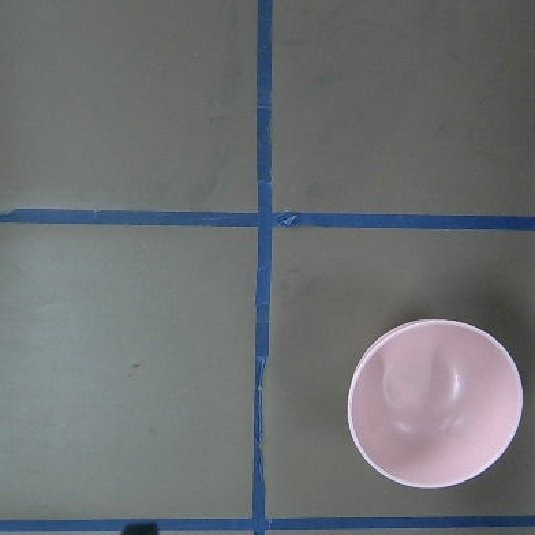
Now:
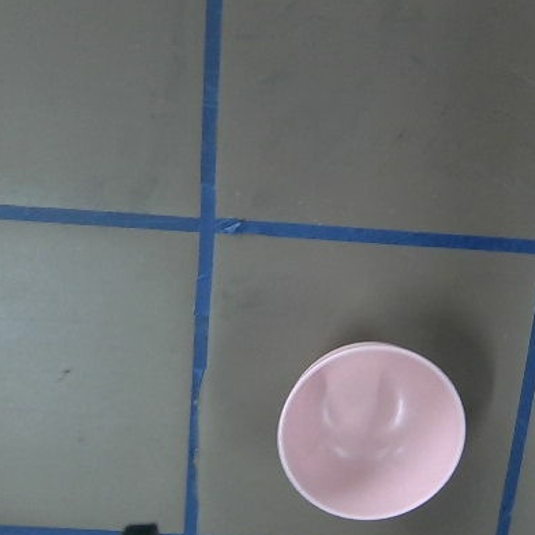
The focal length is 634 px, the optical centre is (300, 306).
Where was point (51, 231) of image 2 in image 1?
[118, 233]
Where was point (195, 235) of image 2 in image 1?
[254, 229]
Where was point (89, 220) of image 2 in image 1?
[154, 220]
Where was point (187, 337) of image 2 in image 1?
[250, 327]
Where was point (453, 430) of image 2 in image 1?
[510, 398]
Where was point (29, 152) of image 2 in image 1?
[96, 159]
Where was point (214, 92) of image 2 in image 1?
[268, 94]
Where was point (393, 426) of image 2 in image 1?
[451, 399]
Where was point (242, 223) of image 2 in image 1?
[297, 215]
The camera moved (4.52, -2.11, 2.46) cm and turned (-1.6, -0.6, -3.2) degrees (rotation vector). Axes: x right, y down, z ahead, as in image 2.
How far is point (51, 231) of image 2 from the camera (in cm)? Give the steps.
Same point in image 1: (118, 233)
Lens distortion: small
Without the rotation = (118, 233) rotated by (1.6, 0.6, 3.2) degrees = (129, 205)
Disparity in x = 129 - 51 = 78 px
Pixels from centre = 129 - 300 = -171 px
Depth = (focal length * move right - pixels from centre * move ahead) / disparity = (634 * 4.52 - (-171) * 2.46) / 78 = (2865.68 - (-420.66)) / 78 = 3286.34 / 78 = 42.1 cm
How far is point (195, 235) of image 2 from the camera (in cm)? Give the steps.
Same point in image 1: (254, 229)
Lens distortion: small
Without the rotation = (254, 229) rotated by (1.6, 0.6, 3.2) degrees = (265, 209)
Disparity in x = 265 - 195 = 70 px
Pixels from centre = 265 - 300 = -35 px
Depth = (focal length * move right - pixels from centre * move ahead) / disparity = (634 * 4.52 - (-35) * 2.46) / 70 = (2865.68 - (-86.1)) / 70 = 2951.78 / 70 = 42.2 cm
